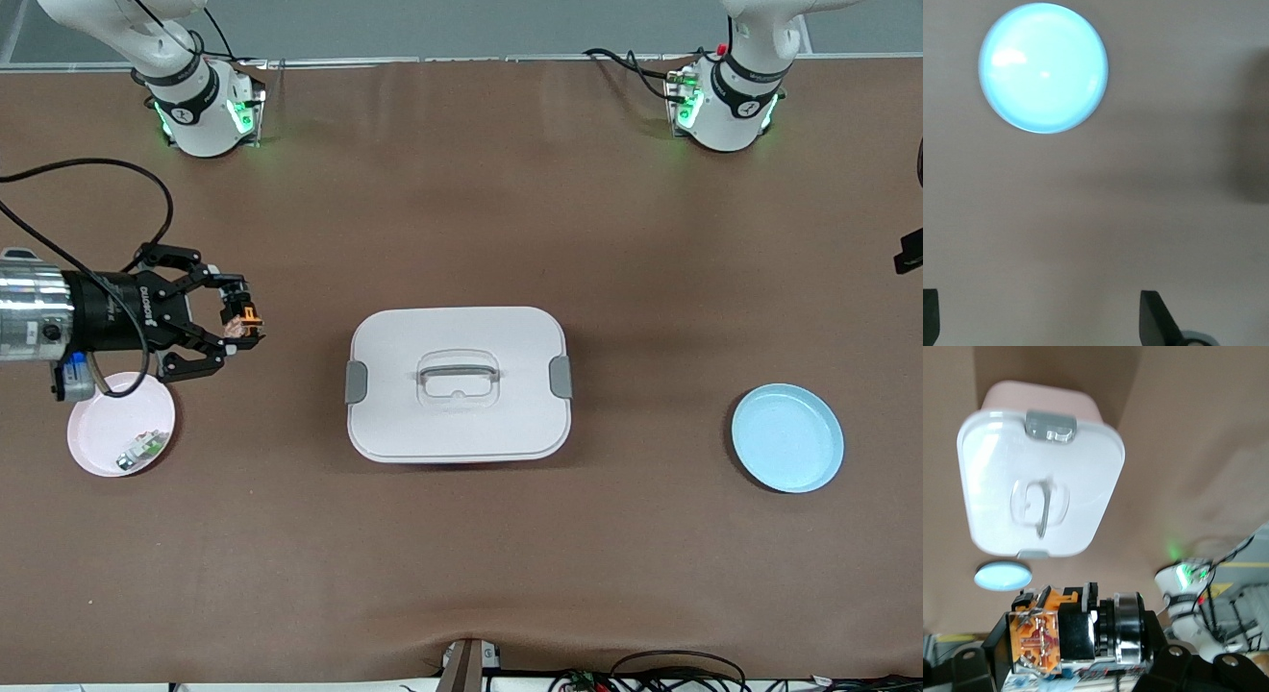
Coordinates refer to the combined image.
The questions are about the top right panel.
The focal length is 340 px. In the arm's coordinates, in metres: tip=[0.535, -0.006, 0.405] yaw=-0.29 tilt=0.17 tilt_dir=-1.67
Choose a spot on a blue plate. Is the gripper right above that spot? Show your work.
Blue plate: at (1042, 66)
Where the gripper would land: (1046, 156)
Gap right in the image ≈ -0.002 m
Gap up in the image ≈ 0.141 m
Image right, in the arm's axes = (cos(yaw), sin(yaw)) = (cos(-0.29), sin(-0.29)) = (0.958, -0.286)
Image up, in the arm's axes = (-sin(yaw), cos(yaw)) = (0.286, 0.958)
Move = gap right × image right + gap up × image up = -0.002 × (0.958, -0.286) + 0.141 × (0.286, 0.958) = (0.038, 0.136) m
Goal = tip + move = (0.535, -0.006) + (0.038, 0.136) = (0.573, 0.130) m
Distance to move = √(0.038² + 0.136²) = 0.141 m
Lined up (within 0.02 m)? 0.141 ≥ 0.02, so no
